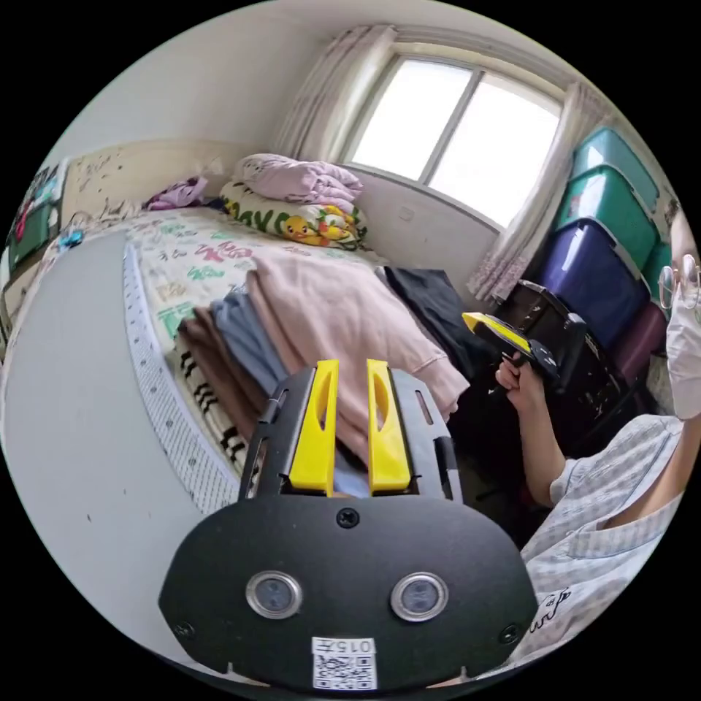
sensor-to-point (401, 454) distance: 6.8 cm
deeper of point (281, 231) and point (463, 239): point (463, 239)
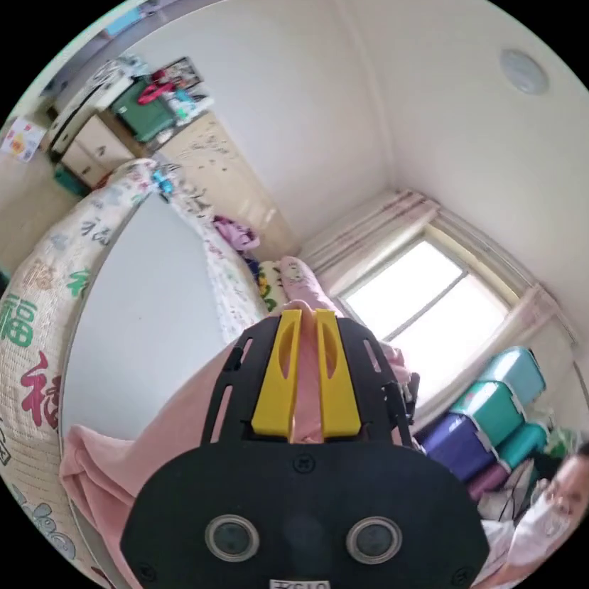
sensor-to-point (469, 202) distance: 149.0 cm
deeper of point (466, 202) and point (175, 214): point (466, 202)
